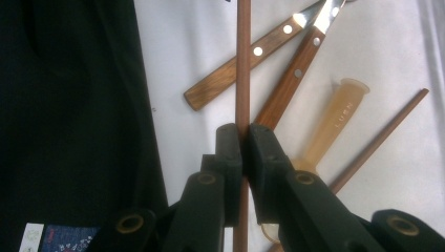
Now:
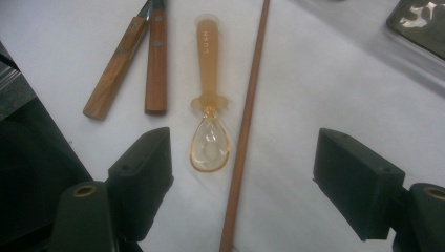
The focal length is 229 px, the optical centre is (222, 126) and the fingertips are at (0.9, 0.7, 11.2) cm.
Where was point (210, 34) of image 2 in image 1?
[352, 108]
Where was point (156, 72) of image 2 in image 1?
[278, 107]
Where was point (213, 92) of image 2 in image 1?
[313, 165]
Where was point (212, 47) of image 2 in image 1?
[343, 124]
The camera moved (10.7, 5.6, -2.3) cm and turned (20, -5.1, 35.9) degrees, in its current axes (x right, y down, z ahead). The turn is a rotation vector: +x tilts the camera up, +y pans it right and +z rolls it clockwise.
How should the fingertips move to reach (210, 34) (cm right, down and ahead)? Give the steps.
Match in image 1: (352, 108)
Lens distortion: small
Corrected for the turn = (352, 108) rotated by (-20, 5.1, -35.9) degrees = (363, 102)
Parallax in x = 363 - 210 = 153 px
Pixels from centre = 363 - 222 = 141 px
Depth = (focal length * move right - pixels from centre * move ahead) / parallax = (229 * 10.7 - 141 * (-2.3)) / 153 = (2450.3 - (-324.3)) / 153 = 2774.6 / 153 = 18.1 cm
Right of the camera = (x - centre x) * depth / focal length = (210 - 222) * 18.1 / 229 = -0.9 cm
Down from the camera = (y - centre y) * depth / focal length = (34 - 126) * 18.1 / 229 = -7.3 cm
From the fingertips = (right, down, depth) - fingertips = (-0.9, -7.3, 18.1) - (0.9, 0.7, 11.2) = (-1.8, -8.0, 6.9) cm
Would the fingertips close on that exact spot? no
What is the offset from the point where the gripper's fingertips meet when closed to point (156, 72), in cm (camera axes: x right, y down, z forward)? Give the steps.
Match in image 1: (278, 107)
Lens distortion: small
Corrected for the turn = (278, 107) rotated by (-20, 5.1, -35.9) degrees = (301, 146)
Parallax in x = 301 - 156 = 145 px
Pixels from centre = 301 - 222 = 79 px
Depth = (focal length * move right - pixels from centre * move ahead) / parallax = (229 * 10.7 - 79 * (-2.3)) / 145 = (2450.3 - (-181.7)) / 145 = 2632 / 145 = 18.2 cm
Right of the camera = (x - centre x) * depth / focal length = (156 - 222) * 18.2 / 229 = -5.2 cm
Down from the camera = (y - centre y) * depth / focal length = (72 - 126) * 18.2 / 229 = -4.3 cm
From the fingertips = (right, down, depth) - fingertips = (-5.2, -4.3, 18.2) - (0.9, 0.7, 11.2) = (-6.1, -5.0, 7.0) cm
Would the fingertips close on that exact spot? no
